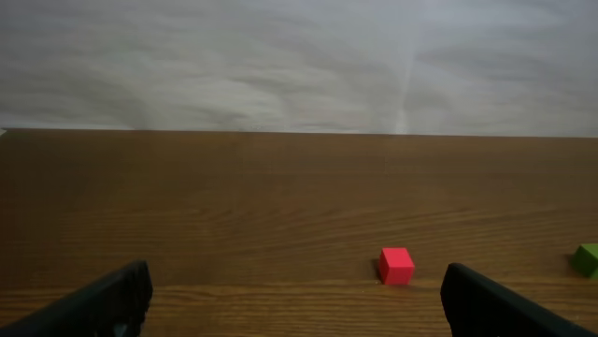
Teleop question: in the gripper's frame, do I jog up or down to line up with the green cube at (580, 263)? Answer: Down.
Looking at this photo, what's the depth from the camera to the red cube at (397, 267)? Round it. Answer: About 30 cm.
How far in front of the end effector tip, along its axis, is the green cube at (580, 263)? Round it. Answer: About 20 cm.
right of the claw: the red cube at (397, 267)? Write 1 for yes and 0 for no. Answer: 1
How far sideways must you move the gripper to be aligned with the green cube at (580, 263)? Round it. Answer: Right 31 cm.
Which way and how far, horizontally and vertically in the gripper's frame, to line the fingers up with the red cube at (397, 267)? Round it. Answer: Right 9 cm / down 15 cm.
